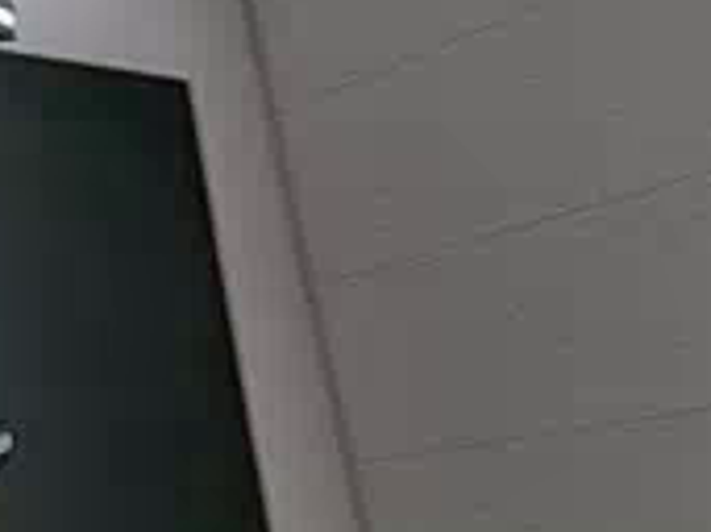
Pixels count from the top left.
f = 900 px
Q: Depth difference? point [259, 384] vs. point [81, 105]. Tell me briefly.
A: Something like 238 mm.
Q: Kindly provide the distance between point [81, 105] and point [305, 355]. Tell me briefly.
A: Roughly 547 mm in a straight line.
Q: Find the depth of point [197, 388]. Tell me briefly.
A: It's 1160 mm away.
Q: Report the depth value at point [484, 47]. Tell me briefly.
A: Close to 1295 mm.
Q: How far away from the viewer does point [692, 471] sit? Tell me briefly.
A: Its depth is about 1168 mm.
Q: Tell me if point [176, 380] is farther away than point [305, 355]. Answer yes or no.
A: No.
